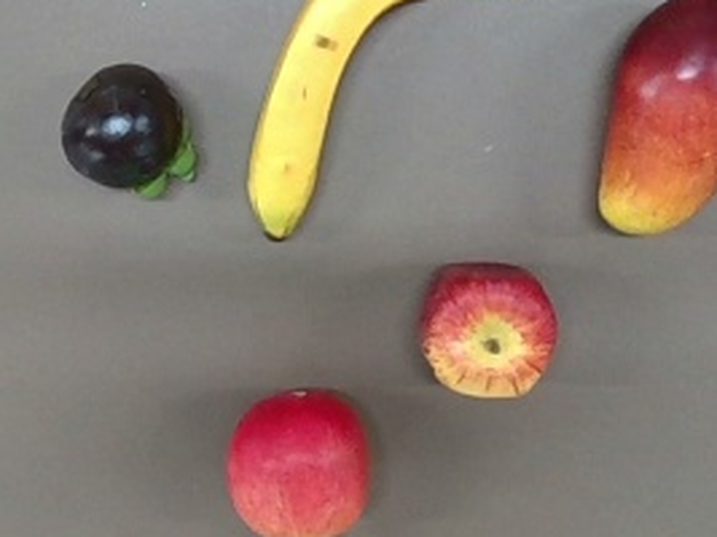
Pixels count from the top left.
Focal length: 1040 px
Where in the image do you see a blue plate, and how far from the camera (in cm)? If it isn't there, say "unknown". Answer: unknown
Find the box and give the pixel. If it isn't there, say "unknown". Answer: unknown
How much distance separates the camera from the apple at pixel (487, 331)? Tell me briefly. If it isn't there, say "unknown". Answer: I'd estimate 50.8 cm.
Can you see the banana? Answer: Yes.
